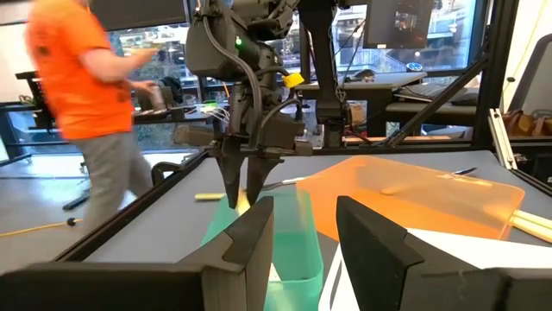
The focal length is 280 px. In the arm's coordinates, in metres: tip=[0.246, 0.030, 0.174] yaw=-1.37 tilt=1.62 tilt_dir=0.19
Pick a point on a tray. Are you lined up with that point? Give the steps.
Tray: at (285, 250)
Going straight down, the gripper lands: below the picture
Gap right in the picture ≈ -0.011 m
Gap up in the picture ≈ 0.225 m
Picture right, in the arm's axes = (cos(yaw), sin(yaw)) = (cos(-1.37), sin(-1.37)) = (0.199, -0.980)
Picture up, in the arm's axes = (-sin(yaw), cos(yaw)) = (0.980, 0.199)
Move = gap right * picture right + gap up * picture up = -0.011 * (0.199, -0.980) + 0.225 * (0.980, 0.199) = (0.218, 0.056) m
Target = tip + move = (0.246, 0.030) + (0.218, 0.056) = (0.464, 0.086) m
Distance to move = sqrt(0.218^2 + 0.056^2) = 0.225 m
Lined up (within 0.02 m)? 0.225 >= 0.02, so no
